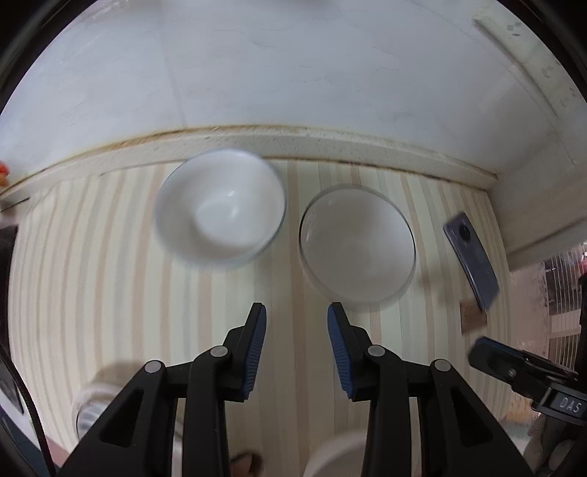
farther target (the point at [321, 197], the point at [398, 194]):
The point at [398, 194].
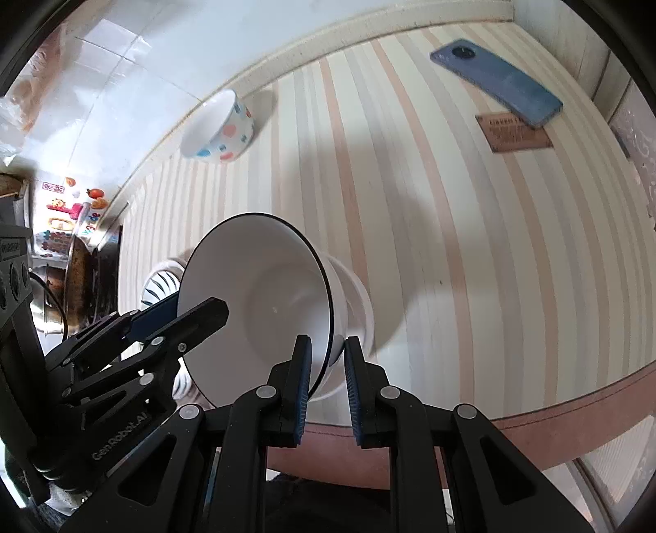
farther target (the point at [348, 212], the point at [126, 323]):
The point at [348, 212].
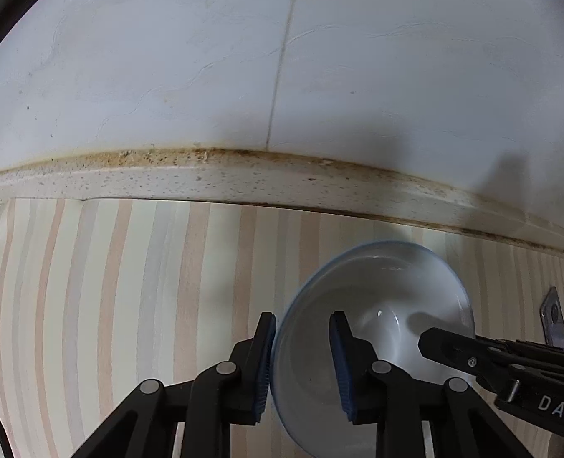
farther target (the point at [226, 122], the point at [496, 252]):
The point at [496, 252].
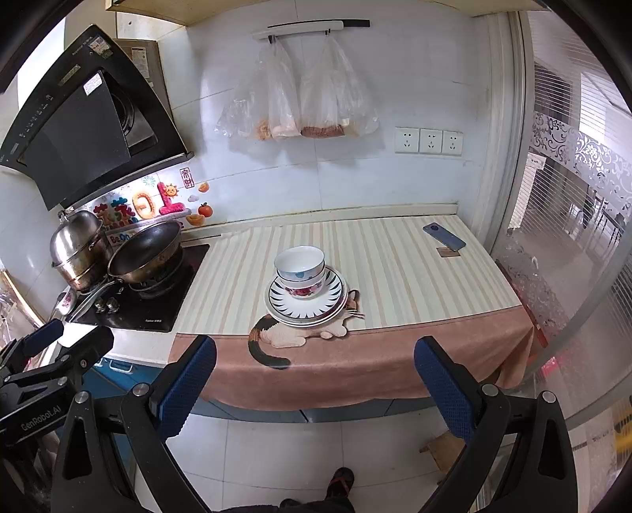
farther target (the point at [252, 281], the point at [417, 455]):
The point at [417, 455].
